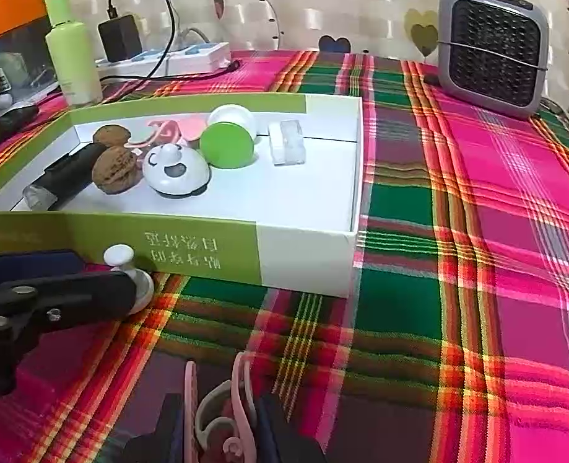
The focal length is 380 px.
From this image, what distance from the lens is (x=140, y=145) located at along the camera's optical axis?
24.2 centimetres

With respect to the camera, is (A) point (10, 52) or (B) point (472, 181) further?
(A) point (10, 52)

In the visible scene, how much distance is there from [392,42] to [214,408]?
0.568m

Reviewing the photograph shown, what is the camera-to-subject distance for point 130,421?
11.6 centimetres

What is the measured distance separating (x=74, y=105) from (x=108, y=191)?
254mm

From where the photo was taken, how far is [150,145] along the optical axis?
0.816ft

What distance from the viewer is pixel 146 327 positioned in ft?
0.489

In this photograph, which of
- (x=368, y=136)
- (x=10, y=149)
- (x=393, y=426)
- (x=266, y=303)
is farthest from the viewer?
(x=10, y=149)

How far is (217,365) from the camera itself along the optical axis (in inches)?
5.30

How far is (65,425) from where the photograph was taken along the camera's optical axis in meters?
0.112

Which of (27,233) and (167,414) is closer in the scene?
(167,414)

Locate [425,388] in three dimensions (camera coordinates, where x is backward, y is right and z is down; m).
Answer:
(-0.125, 0.054, 0.054)

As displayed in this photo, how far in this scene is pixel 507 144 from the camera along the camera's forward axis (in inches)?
11.35

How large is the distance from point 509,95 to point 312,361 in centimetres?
35.5

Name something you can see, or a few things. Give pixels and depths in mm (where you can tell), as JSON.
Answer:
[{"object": "pink curved hook", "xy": [220, 451], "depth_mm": 100}, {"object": "tray", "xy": [109, 238]}]

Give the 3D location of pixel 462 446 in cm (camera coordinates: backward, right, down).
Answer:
(-10.6, 6.5, 6.8)

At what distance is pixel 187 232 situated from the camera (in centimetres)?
15.2

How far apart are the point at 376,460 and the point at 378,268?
8.7cm
